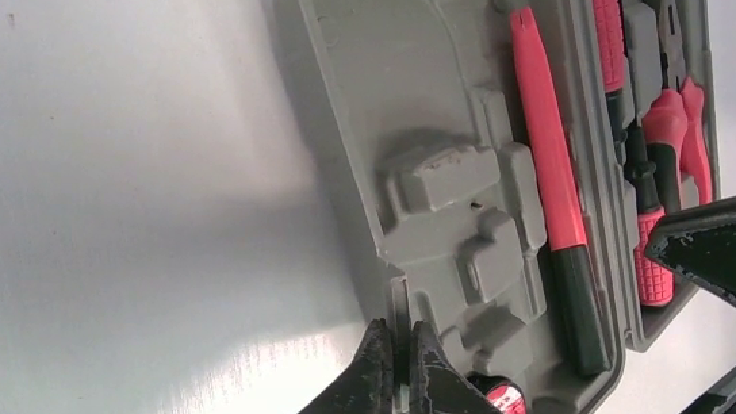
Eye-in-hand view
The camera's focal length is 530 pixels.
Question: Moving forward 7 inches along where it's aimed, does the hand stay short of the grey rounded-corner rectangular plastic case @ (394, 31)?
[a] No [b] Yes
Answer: a

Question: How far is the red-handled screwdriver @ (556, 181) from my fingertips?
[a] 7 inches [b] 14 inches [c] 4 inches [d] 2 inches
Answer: c

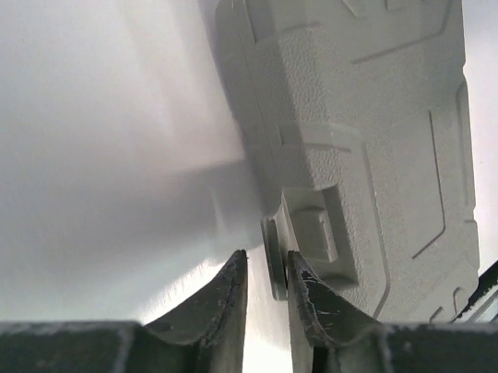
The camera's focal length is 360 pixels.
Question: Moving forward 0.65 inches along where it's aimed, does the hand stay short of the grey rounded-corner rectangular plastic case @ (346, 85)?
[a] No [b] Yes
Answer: b

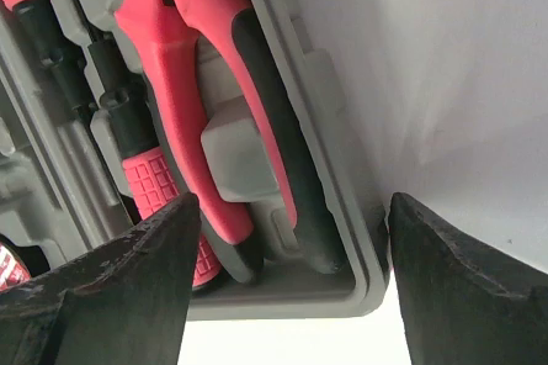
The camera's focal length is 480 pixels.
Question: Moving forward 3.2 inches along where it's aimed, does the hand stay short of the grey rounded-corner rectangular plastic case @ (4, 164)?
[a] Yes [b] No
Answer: b

